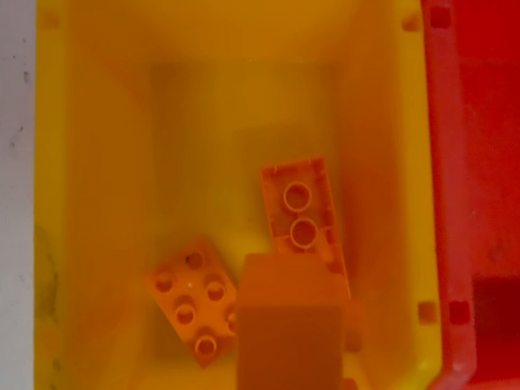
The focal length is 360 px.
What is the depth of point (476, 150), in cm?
19.7
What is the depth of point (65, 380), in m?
0.10
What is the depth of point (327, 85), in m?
0.19
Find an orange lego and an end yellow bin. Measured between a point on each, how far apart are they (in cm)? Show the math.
Orange lego: at (190, 286), depth ≈ 16.2 cm
End yellow bin: at (229, 32), depth ≈ 15.9 cm
Difference across the image ≈ 10.8 cm
Depth difference = 16.2 − 15.9 = 0.3 cm
Total distance = √(difference across the image² + depth difference²) = √(10.8² + 0.3²) = 10.8 cm
